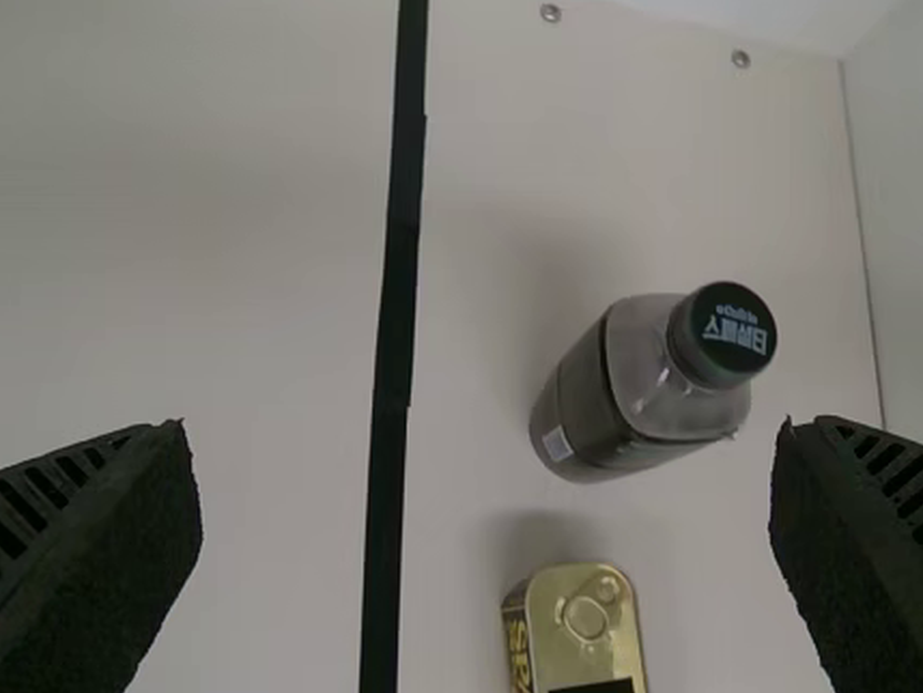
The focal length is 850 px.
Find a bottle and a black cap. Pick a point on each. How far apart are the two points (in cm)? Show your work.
Bottle: at (652, 388), depth: about 34.0 cm
Black cap: at (723, 336), depth: about 31.8 cm
Gap in the image plane: about 3.1 cm
Depth gap = 34.0 - 31.8 = 2.2 cm
Straight-line distance = sqrt(gap in the image plane^2 + depth gap^2) = sqrt(3.1^2 + 2.2^2) = 3.8 cm
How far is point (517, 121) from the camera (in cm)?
51.5
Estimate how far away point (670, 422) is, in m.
0.346
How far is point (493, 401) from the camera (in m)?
0.458
